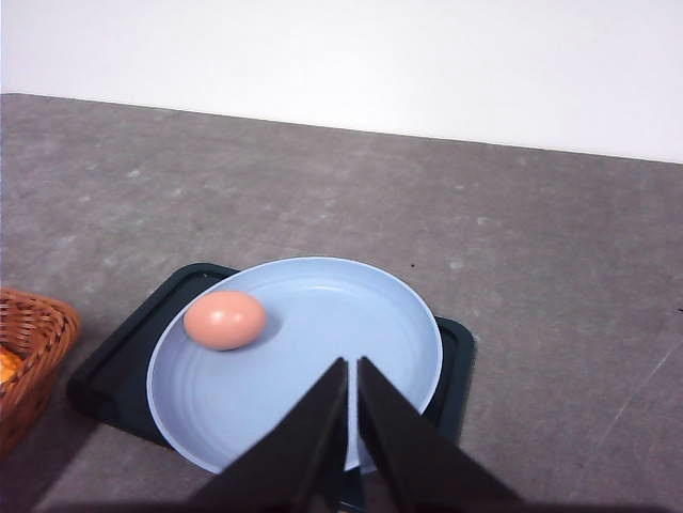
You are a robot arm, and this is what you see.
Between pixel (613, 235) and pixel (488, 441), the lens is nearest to pixel (488, 441).
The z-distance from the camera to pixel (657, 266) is 452 millimetres.
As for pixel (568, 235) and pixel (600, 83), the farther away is pixel (600, 83).
